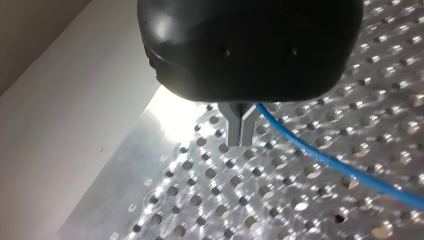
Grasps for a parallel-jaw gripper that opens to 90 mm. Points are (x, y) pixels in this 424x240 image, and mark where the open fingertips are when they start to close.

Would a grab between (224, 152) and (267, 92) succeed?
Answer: No

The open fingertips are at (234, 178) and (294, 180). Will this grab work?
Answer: No

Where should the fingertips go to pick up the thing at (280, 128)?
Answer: [[261, 157], [421, 181]]

